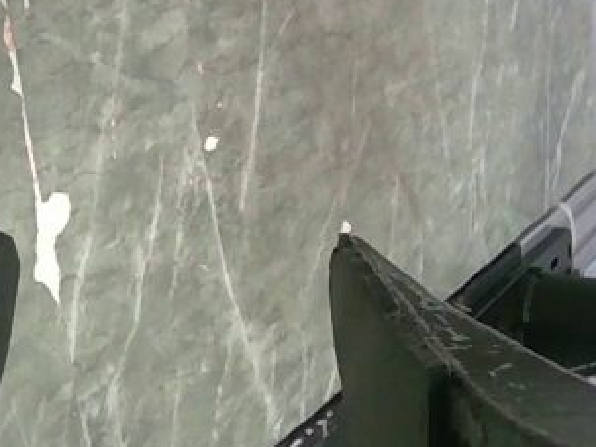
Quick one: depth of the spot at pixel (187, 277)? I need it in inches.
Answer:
~12.3 inches.
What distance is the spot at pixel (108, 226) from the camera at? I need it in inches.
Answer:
~10.9 inches.
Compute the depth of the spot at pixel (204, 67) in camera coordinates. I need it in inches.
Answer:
~12.3 inches.
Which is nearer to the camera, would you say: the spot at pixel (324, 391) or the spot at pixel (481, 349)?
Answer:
The spot at pixel (481, 349).
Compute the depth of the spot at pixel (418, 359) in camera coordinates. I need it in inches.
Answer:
~3.6 inches.
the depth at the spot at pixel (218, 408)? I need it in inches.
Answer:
~13.1 inches.
